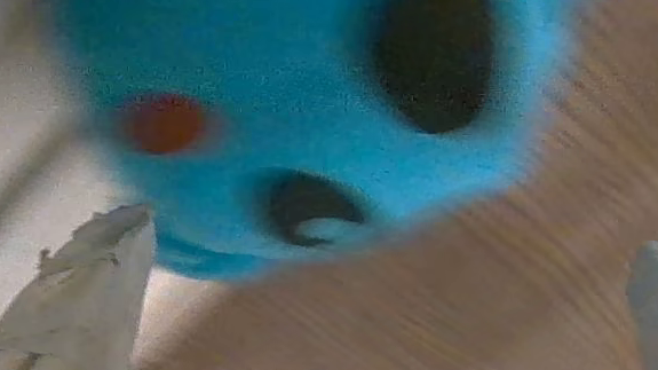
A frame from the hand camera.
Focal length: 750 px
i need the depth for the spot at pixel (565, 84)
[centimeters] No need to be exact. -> 38 centimeters
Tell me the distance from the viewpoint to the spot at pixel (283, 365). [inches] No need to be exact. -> 16 inches
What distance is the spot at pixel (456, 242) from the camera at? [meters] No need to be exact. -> 0.40 meters
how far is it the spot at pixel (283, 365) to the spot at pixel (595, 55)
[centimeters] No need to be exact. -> 23 centimeters
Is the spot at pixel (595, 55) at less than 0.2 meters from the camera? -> no
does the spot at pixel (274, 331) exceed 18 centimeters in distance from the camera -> yes
